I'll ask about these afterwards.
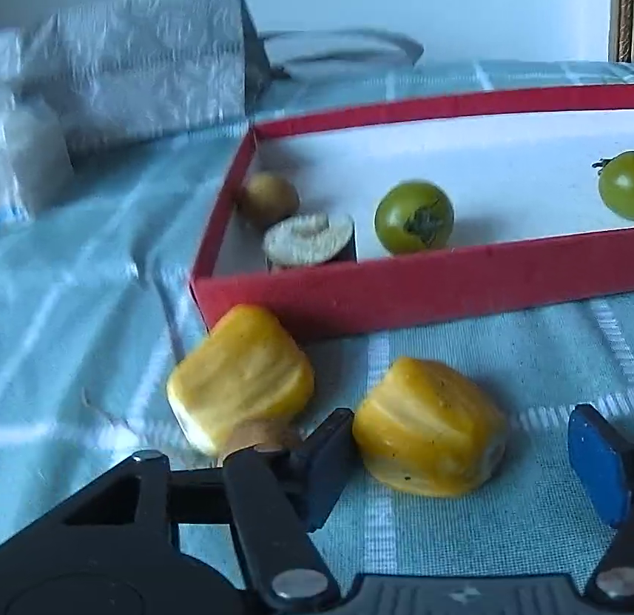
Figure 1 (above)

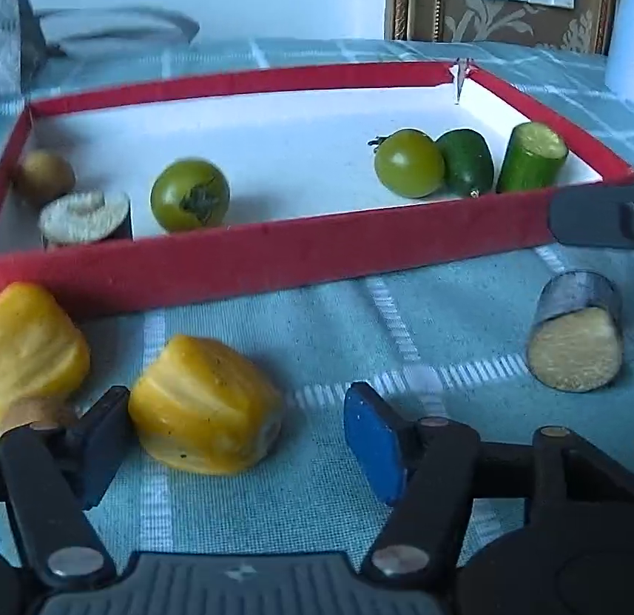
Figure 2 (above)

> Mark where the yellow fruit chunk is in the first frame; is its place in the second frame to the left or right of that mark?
Left
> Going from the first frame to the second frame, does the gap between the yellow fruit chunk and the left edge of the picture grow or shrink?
Shrink
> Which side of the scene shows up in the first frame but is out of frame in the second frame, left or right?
Left
